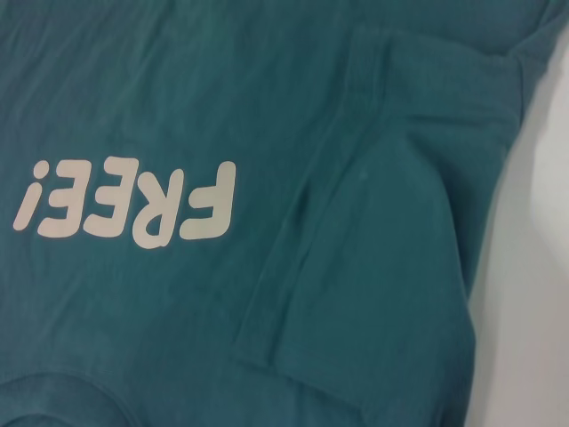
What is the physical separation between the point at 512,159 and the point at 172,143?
0.201m

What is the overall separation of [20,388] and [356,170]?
0.779 ft

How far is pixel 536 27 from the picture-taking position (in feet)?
0.892

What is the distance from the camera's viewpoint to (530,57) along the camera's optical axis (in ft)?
0.876

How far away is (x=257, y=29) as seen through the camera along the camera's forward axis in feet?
1.141

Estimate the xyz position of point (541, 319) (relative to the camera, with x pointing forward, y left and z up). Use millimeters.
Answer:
(233, -108, -45)

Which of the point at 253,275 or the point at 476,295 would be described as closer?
the point at 476,295

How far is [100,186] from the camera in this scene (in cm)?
35.8

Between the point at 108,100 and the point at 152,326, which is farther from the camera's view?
the point at 108,100

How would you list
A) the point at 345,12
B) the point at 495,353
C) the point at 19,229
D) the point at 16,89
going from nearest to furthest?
the point at 495,353 → the point at 345,12 → the point at 19,229 → the point at 16,89

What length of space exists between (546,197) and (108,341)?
9.64 inches

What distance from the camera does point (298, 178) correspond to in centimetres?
29.8

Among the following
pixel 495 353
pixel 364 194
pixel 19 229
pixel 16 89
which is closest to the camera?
pixel 495 353

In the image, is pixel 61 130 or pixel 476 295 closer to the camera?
pixel 476 295

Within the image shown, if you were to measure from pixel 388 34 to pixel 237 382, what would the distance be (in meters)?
0.207

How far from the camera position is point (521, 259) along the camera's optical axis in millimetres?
244

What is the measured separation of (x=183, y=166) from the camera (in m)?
0.335

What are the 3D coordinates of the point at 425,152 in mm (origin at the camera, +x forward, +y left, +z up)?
(272, -68, 32)

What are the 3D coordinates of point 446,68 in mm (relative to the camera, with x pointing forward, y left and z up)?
(283, -82, 77)

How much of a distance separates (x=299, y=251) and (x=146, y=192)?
116 mm

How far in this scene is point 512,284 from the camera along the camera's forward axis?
0.242 m

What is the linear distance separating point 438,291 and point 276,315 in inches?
3.24

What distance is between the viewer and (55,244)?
1.170 feet
